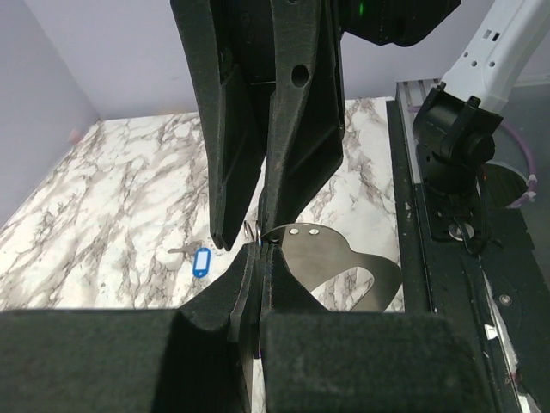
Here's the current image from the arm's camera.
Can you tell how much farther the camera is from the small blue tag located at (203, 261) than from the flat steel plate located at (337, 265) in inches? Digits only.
12.9
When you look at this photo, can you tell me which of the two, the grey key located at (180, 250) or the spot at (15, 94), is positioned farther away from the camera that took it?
spot at (15, 94)
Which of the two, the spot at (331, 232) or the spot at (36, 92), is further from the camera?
spot at (36, 92)
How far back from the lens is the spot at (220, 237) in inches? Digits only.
6.5
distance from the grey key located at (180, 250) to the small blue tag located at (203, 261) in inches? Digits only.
2.0
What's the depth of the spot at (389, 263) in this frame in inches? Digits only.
6.6
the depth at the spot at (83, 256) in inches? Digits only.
21.1
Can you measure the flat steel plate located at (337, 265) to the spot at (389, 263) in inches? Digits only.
1.3
